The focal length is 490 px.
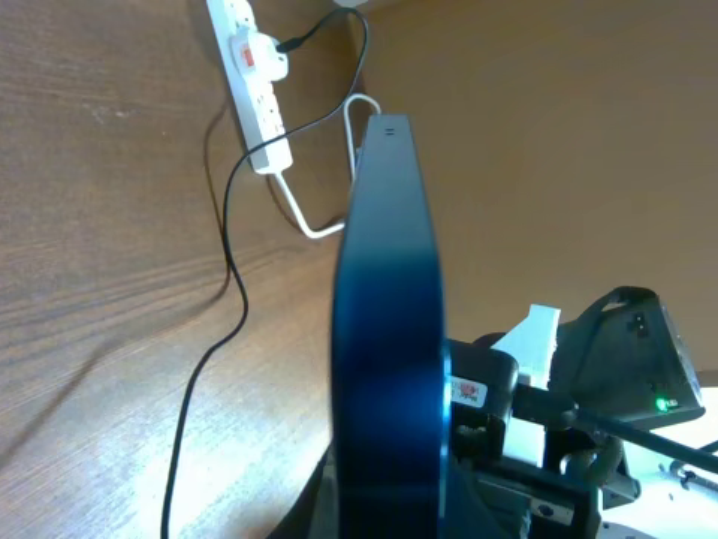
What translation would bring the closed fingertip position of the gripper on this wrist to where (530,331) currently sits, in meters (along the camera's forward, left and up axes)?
(0.073, -0.055, 0.012)

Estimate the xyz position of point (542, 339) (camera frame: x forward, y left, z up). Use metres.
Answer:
(0.165, -0.064, -0.024)

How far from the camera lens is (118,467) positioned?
364 millimetres

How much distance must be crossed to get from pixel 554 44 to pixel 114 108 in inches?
26.84

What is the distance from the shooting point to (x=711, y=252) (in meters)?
0.750

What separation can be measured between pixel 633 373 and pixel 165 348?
1.166ft

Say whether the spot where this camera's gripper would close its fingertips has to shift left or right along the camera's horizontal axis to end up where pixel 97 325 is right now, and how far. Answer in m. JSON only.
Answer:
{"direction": "left", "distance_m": 0.197}

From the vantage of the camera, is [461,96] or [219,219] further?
[461,96]

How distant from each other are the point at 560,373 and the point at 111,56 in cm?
42.7

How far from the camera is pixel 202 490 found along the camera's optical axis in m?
0.430

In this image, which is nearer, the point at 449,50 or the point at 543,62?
the point at 543,62

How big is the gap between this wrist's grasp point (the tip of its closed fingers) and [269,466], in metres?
0.463

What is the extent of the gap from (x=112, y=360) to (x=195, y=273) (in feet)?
0.377

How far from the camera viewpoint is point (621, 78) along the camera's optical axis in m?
0.749

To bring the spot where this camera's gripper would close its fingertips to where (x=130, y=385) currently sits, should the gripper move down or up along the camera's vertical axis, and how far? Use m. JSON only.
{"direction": "down", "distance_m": 0.055}

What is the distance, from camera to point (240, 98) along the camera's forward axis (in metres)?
0.560

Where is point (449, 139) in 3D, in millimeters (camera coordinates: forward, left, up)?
(883, -167, 237)

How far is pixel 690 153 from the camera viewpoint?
0.733m

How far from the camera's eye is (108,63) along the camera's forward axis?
41.7cm

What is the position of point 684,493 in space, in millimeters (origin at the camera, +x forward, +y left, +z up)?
(318, -226, -155)

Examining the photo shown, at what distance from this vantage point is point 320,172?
726 millimetres

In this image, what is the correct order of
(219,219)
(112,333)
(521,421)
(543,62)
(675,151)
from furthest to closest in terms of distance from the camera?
(543,62)
(675,151)
(219,219)
(112,333)
(521,421)

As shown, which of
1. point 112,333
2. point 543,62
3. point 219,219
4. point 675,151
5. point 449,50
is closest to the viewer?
point 112,333

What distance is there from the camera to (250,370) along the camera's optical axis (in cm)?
51.2

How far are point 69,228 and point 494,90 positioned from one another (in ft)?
2.316

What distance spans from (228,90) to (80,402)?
36.3 centimetres

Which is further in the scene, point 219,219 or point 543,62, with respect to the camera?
point 543,62
